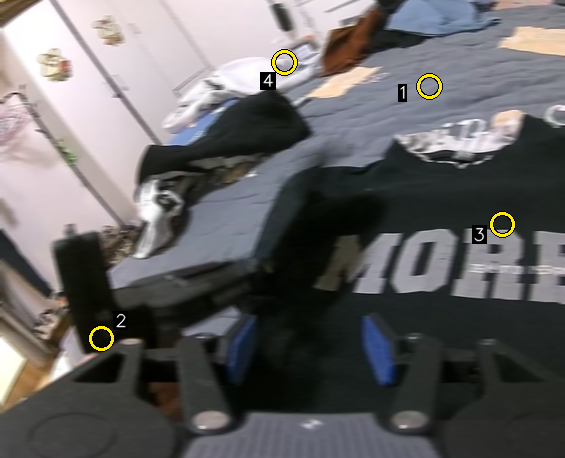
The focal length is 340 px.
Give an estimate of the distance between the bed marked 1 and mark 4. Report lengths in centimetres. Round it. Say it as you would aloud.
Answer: eighty-six centimetres
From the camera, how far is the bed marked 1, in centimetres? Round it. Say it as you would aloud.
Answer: fifty-seven centimetres
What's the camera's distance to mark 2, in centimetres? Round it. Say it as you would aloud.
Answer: eighteen centimetres
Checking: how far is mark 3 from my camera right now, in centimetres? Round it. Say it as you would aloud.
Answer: twenty-seven centimetres
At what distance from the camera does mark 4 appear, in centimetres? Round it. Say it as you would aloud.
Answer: one hundred twenty-seven centimetres
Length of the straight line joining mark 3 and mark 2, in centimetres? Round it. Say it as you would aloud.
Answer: thirty-three centimetres
